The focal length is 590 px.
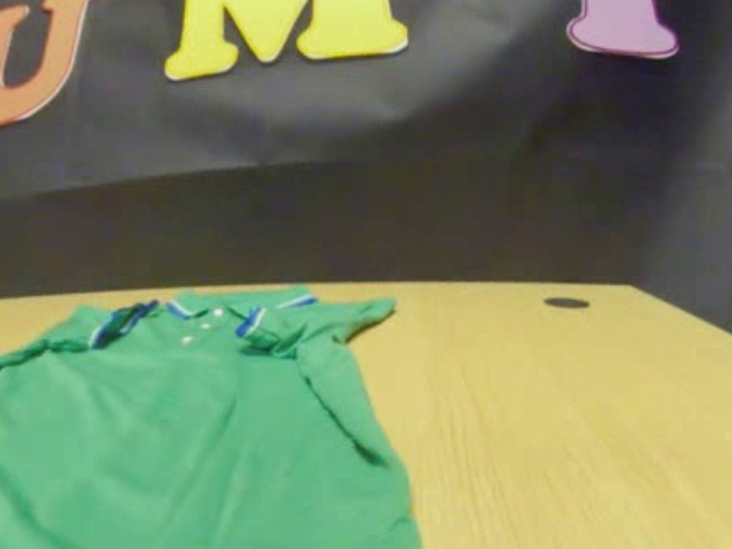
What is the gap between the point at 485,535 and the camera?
8.50 inches

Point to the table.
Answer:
(704, 487)

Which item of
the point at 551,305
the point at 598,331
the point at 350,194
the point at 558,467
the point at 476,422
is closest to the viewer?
the point at 558,467

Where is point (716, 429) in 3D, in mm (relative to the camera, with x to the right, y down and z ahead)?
(223, 100, 302)

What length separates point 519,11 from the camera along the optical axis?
2.239 feet

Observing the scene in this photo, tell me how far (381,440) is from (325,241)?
20.00 inches

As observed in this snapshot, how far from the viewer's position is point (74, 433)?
0.316 m

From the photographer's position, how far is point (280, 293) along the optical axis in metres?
0.665

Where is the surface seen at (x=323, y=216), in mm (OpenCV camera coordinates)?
(-56, -90, 768)

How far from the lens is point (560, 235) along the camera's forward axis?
29.34 inches

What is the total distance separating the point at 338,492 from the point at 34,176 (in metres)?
0.806

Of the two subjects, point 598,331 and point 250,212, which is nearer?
point 598,331

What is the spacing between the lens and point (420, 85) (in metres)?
0.715

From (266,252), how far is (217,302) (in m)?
0.159

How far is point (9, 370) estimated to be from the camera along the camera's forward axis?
42.5 centimetres

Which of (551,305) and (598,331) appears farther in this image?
(551,305)

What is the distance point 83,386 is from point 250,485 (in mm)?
196

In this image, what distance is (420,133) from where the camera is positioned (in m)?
0.727
